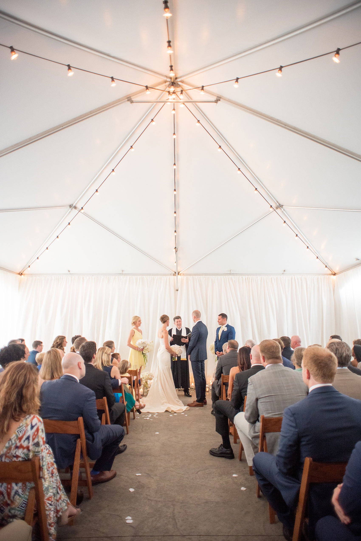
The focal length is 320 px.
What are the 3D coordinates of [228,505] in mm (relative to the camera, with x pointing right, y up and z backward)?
(392, -1934, -2672)

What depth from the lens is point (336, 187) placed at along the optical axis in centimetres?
558

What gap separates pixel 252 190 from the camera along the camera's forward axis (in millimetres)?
6332

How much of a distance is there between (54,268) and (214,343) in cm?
498

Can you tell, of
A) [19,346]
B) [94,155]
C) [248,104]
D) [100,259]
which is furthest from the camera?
[100,259]

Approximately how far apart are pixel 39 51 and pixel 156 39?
1283 millimetres

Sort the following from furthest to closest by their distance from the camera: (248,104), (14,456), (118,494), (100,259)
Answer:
1. (100,259)
2. (248,104)
3. (118,494)
4. (14,456)

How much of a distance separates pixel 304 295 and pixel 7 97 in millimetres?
8550

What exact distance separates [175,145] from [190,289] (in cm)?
489

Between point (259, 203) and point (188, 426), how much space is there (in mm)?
4420

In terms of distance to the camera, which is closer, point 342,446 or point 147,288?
point 342,446

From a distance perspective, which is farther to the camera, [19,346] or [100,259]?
[100,259]

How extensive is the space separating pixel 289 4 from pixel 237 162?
2.72m

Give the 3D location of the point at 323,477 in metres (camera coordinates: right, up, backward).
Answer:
(0.77, -1.11, -1.74)

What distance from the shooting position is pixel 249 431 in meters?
2.97

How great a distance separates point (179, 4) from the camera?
3223mm

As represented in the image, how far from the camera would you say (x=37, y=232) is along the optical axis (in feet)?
24.2

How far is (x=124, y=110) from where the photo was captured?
15.5 feet

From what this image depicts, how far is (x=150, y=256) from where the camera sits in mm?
8609

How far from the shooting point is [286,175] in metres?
5.72

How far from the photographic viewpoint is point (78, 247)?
8.26m

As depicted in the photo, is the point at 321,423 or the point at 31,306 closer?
the point at 321,423

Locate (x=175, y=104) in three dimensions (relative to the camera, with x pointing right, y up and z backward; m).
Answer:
(-0.07, 2.45, -4.78)
